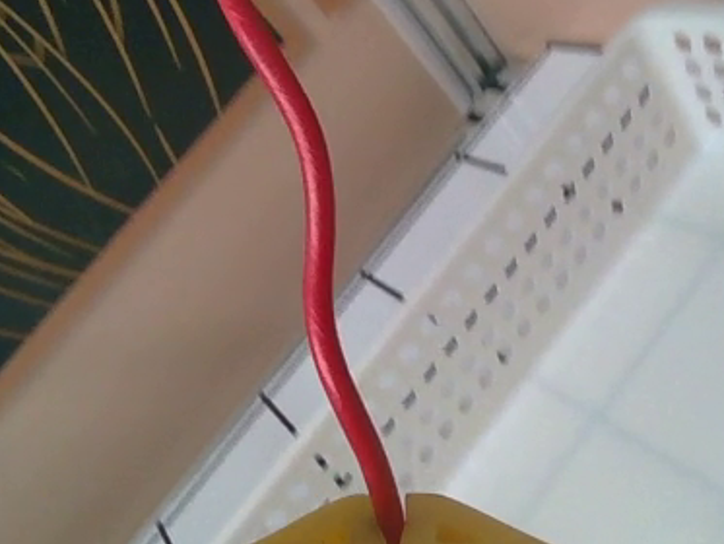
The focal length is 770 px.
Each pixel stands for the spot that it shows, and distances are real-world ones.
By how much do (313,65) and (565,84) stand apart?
0.172 meters

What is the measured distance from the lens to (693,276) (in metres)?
0.337

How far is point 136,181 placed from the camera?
491mm

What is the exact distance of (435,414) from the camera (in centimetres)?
34.0

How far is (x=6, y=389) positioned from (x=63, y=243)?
0.326ft

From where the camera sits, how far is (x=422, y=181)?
53.2 centimetres

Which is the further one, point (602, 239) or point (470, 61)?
point (470, 61)

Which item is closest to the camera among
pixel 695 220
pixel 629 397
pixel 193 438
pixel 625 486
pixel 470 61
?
pixel 625 486

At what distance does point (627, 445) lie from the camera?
0.312 metres

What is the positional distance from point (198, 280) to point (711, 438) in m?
0.348

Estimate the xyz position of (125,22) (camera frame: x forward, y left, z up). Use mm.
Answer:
(460, 142, 150)

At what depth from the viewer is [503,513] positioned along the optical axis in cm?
33.0

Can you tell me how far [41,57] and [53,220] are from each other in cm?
9.7

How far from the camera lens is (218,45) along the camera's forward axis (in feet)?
1.613

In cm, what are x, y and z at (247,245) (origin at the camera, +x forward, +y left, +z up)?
(54.0, 8.0, 1.9)

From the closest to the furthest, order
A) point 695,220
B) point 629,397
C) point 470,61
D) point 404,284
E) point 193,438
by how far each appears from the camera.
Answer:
point 629,397 → point 695,220 → point 404,284 → point 193,438 → point 470,61

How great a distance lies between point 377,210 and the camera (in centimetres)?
58.2

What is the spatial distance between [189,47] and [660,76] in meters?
0.286

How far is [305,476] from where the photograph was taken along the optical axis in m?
0.316

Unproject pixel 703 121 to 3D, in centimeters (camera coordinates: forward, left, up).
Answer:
(35.7, -16.2, 7.1)

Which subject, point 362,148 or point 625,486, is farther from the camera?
point 362,148

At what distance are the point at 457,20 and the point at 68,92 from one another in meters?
0.268

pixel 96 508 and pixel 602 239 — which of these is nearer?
pixel 602 239
